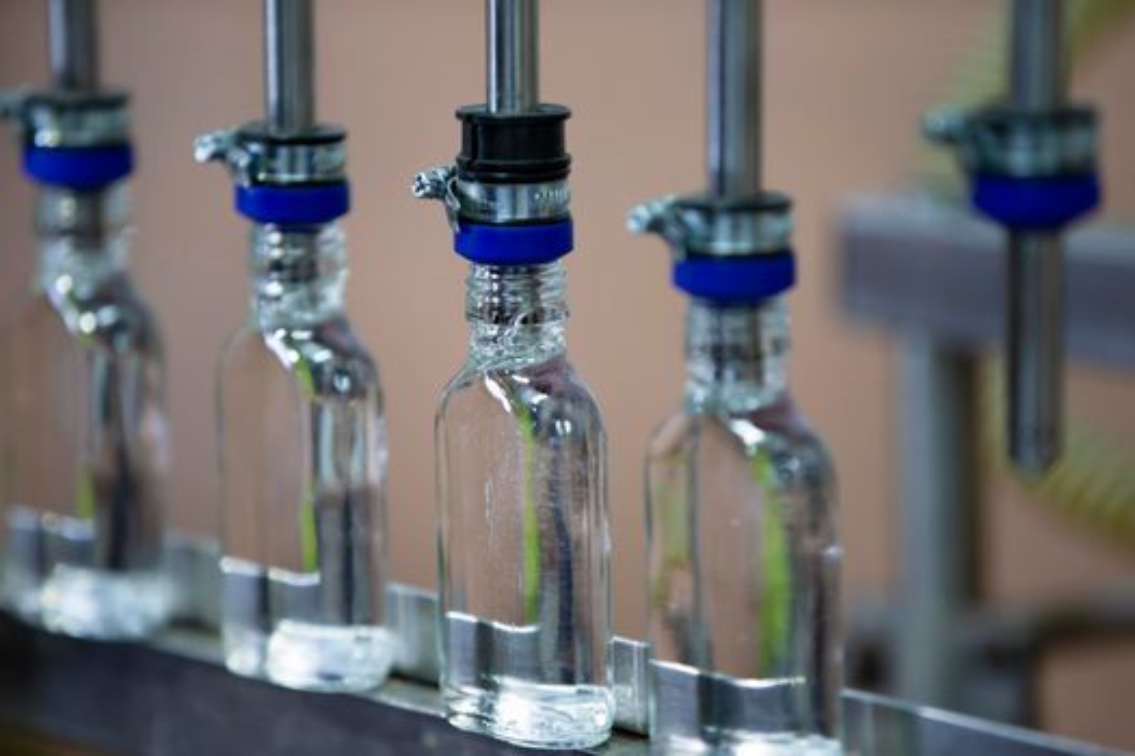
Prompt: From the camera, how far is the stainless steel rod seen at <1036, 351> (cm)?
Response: 75 centimeters

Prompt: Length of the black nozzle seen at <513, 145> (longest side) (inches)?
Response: 1 inch

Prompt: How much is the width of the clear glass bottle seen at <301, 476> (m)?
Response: 0.04 meters

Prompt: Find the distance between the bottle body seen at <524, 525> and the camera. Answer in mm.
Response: 787 millimeters

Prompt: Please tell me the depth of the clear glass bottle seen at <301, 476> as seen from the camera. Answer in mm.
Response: 844 millimeters

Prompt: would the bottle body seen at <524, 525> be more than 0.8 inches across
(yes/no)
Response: yes

